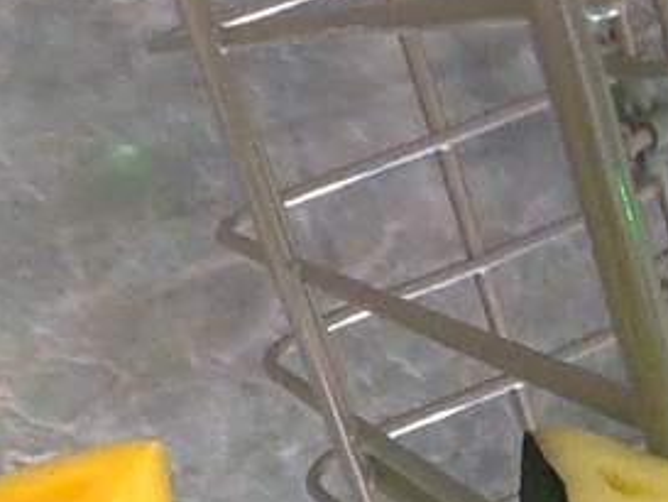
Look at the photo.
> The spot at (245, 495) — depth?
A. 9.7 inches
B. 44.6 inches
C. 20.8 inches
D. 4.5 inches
A
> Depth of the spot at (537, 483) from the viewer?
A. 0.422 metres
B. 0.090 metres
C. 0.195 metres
B
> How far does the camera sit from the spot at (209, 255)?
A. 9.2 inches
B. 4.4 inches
A
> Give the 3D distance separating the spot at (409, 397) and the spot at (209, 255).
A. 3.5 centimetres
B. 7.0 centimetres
B
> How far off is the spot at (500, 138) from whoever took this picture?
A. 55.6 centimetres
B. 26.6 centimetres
B
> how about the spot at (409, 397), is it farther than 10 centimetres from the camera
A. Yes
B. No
A
